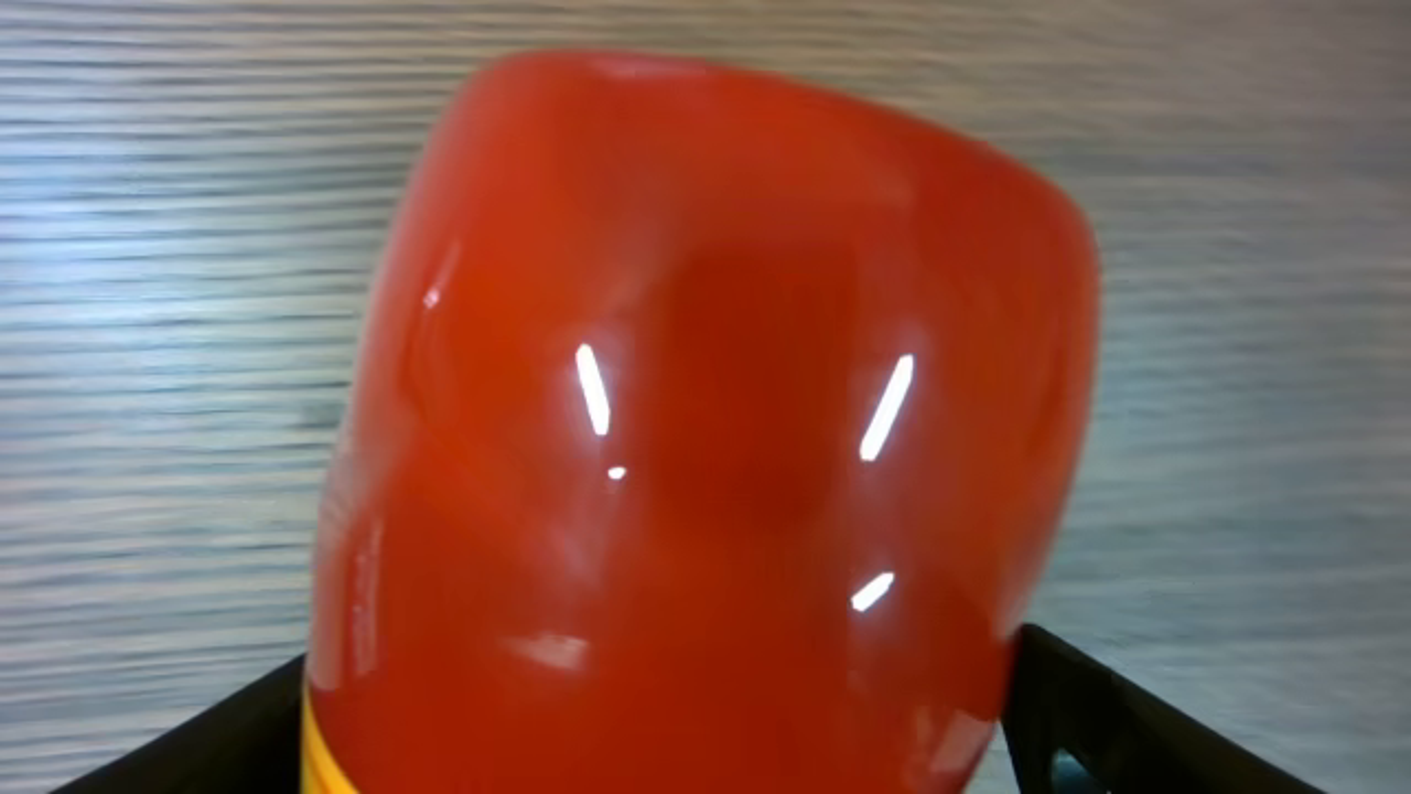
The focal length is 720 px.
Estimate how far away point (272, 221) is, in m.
0.10
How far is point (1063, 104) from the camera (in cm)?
10.5
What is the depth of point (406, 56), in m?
0.10
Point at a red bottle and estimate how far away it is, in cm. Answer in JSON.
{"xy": [708, 448], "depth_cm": 9.1}
